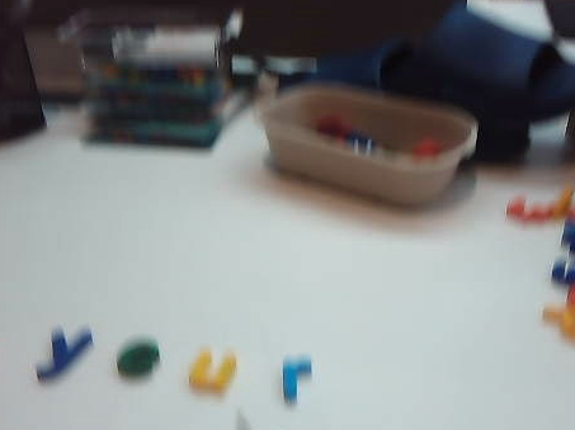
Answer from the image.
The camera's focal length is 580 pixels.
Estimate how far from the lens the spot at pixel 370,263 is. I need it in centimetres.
40.5 cm

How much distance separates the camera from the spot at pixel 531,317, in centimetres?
35.3 cm

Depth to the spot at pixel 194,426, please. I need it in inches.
11.6 in

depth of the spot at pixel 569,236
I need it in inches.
16.5 in

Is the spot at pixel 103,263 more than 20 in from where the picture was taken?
no

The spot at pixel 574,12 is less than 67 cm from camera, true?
no

